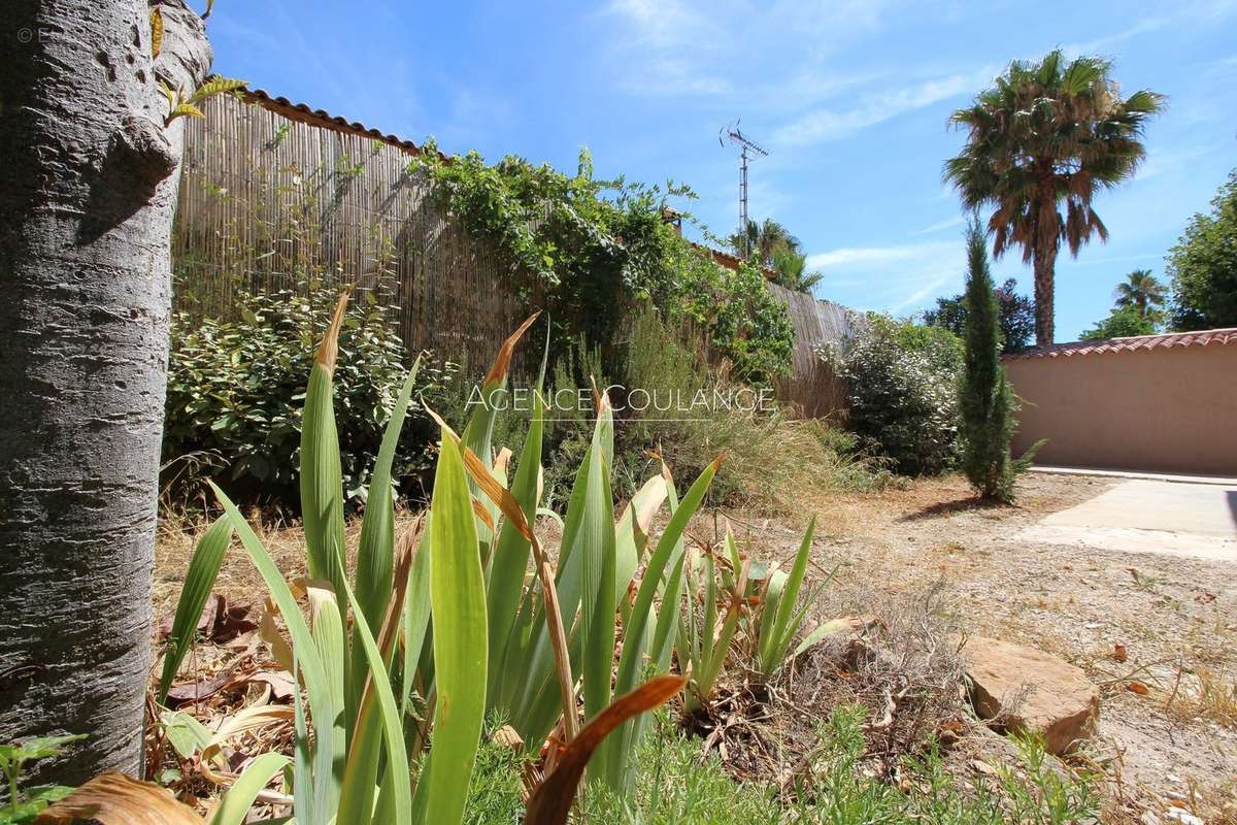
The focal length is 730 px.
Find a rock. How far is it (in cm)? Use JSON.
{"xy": [1031, 693], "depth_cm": 137.1}
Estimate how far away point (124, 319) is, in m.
0.920
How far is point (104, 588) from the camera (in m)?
0.916
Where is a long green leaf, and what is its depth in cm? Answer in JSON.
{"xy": [599, 587], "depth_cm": 100.2}
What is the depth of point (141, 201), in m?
0.931
